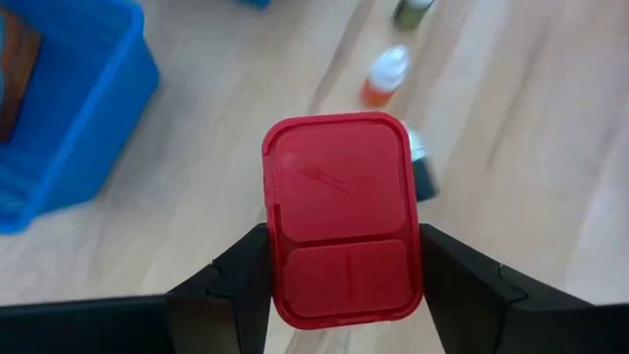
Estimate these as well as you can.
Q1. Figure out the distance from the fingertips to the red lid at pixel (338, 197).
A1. 2.0cm

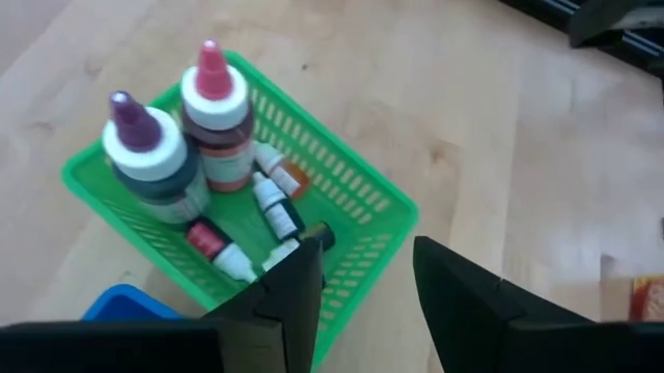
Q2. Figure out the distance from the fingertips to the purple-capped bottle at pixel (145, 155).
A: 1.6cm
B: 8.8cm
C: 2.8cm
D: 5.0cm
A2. B

